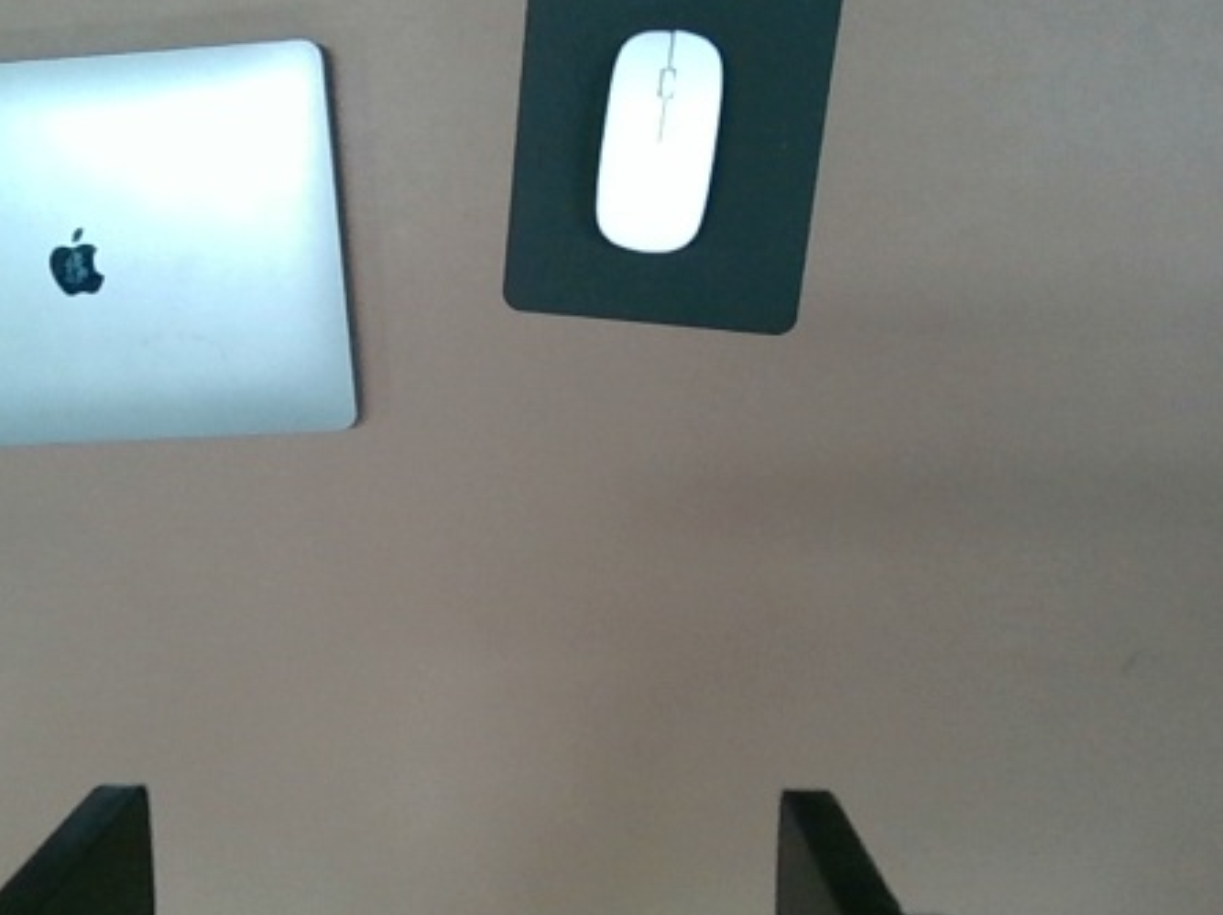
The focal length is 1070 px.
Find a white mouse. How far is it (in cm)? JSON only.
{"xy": [666, 94], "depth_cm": 54.6}
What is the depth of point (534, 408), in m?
0.612
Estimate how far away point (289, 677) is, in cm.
65.7
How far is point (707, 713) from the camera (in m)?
0.651
